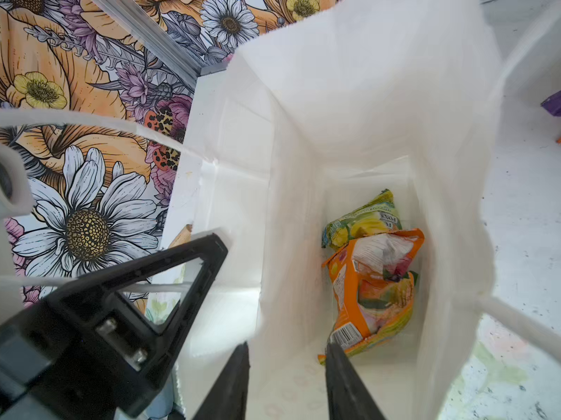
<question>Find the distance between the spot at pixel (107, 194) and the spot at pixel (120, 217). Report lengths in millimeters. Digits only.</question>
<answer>55</answer>
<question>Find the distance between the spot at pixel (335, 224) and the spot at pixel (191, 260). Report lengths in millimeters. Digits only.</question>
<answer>222</answer>
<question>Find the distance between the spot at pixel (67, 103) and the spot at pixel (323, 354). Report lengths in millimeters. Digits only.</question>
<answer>607</answer>
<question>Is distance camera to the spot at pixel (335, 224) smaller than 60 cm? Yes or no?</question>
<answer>Yes.</answer>
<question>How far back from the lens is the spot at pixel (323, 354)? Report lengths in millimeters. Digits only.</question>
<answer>259</answer>
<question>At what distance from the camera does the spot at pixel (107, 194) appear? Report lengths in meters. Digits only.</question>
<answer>0.533</answer>
